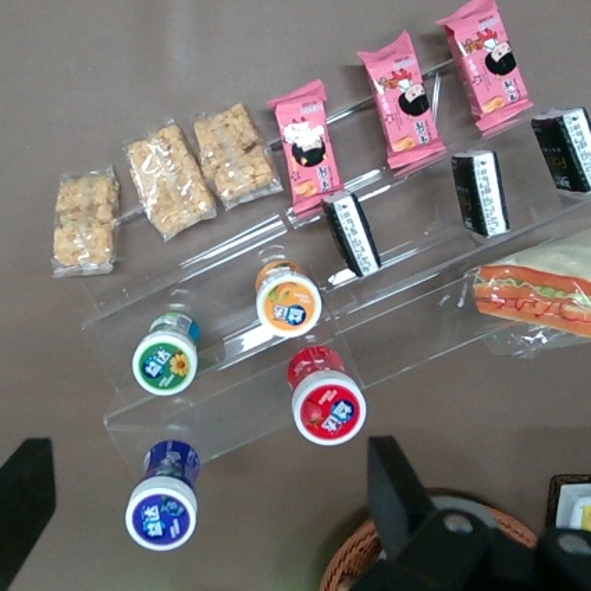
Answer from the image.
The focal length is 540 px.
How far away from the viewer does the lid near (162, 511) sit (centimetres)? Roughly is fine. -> I'd say 41 cm.
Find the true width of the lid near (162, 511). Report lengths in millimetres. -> It measures about 54 mm.
